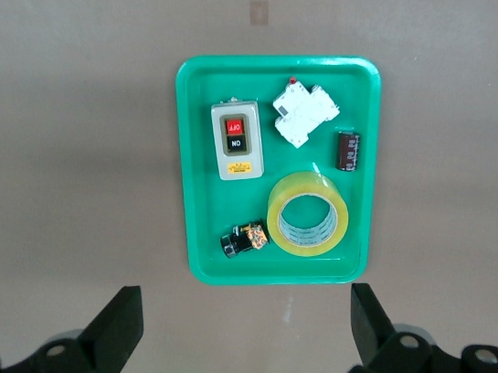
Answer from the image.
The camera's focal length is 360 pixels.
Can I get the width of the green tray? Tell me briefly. Just about 26.2 cm.
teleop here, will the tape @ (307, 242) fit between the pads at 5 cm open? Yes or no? no
